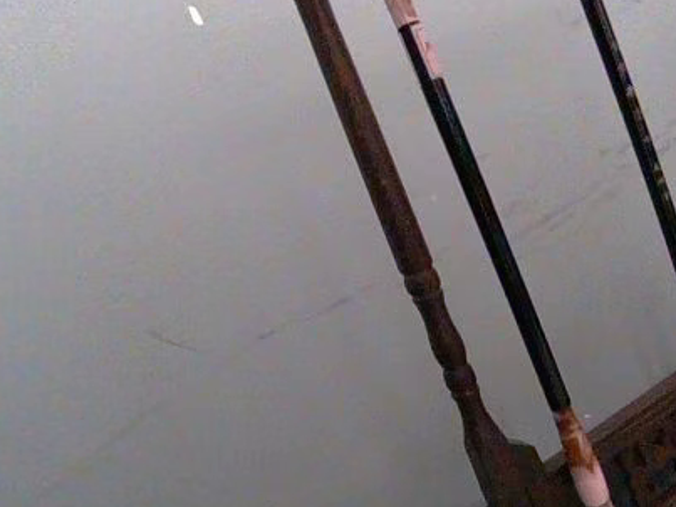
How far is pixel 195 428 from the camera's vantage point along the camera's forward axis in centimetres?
37.8

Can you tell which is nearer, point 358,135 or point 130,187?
point 358,135

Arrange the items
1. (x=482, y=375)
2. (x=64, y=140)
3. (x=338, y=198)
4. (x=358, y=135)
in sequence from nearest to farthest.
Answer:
(x=358, y=135)
(x=64, y=140)
(x=338, y=198)
(x=482, y=375)

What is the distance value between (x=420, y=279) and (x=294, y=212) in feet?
0.523

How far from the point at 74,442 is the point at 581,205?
1.107ft

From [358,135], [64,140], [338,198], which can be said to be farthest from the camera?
[338,198]

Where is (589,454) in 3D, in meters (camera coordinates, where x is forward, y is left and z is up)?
(0.233, -0.093, -0.074)

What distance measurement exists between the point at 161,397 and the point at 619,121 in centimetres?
33.6

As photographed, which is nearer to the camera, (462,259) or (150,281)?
(150,281)

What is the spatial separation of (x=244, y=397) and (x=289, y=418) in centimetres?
3.1

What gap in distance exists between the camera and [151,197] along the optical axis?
1.170 ft

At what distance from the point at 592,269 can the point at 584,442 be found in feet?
0.750

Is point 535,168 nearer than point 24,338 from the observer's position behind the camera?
No

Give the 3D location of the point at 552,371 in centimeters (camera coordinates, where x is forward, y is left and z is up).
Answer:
(23.9, -8.0, -4.4)

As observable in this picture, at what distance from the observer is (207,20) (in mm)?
354

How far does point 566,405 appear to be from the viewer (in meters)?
0.238

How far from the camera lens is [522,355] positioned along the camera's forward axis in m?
0.431

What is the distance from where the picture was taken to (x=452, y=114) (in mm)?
222

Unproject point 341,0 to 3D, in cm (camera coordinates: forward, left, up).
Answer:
(37.2, -0.3, 14.0)

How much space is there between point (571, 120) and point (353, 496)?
0.277m

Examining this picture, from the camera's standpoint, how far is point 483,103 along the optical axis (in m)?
0.402

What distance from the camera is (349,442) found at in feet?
1.322

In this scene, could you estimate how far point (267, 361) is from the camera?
0.384 metres
